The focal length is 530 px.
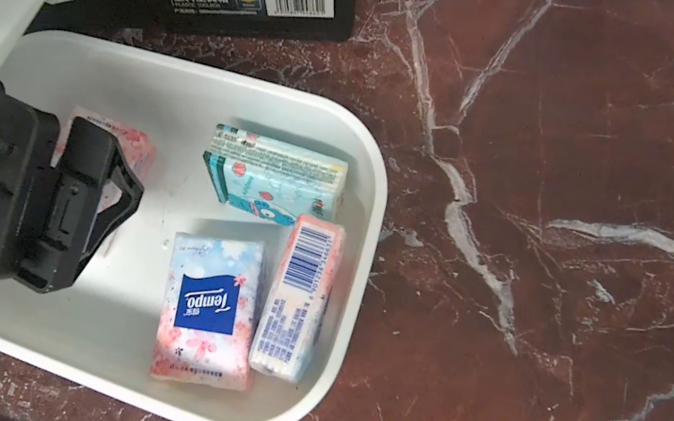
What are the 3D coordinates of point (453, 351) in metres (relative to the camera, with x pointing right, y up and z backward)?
(0.063, -0.075, -0.305)

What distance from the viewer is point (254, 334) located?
0.28m

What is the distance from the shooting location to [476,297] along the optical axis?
1.036 ft

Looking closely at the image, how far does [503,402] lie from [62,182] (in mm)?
245

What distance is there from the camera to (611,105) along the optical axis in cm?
35.8

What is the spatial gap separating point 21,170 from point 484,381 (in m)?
0.25

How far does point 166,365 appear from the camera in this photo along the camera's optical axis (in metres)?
0.27

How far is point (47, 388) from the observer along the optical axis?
293mm

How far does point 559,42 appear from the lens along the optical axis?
37.3 cm

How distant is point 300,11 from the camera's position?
338 mm

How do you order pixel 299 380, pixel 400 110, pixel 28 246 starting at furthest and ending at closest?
pixel 400 110
pixel 299 380
pixel 28 246

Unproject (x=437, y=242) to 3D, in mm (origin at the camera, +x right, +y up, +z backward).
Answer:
(57, -19, -327)

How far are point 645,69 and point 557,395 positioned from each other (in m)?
0.20

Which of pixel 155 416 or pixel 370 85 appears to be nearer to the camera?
pixel 155 416

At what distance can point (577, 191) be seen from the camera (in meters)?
0.34

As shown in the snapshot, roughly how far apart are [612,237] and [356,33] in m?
0.20

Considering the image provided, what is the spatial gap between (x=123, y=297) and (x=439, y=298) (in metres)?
0.19

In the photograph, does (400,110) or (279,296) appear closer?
(279,296)

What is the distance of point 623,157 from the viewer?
1.134 ft

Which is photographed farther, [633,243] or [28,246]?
[633,243]

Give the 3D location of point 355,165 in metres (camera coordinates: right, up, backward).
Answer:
(0.008, 0.021, -0.280)

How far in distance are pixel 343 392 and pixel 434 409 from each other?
0.05 metres

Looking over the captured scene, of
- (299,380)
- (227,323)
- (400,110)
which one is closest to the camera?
(299,380)
